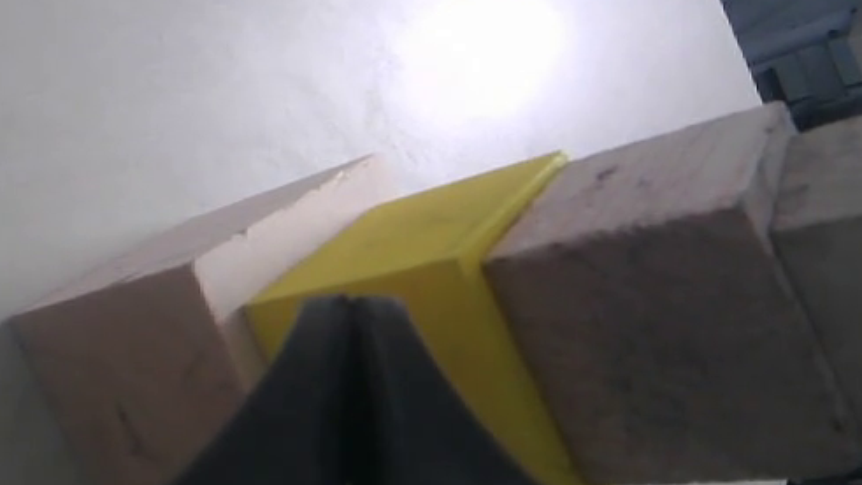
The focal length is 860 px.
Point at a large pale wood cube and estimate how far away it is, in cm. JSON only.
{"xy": [666, 341], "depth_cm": 14.9}
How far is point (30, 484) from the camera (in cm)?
23.0
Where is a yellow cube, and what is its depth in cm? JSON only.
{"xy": [416, 248], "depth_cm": 17.8}
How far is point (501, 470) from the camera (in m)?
0.08
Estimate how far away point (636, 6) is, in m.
0.68
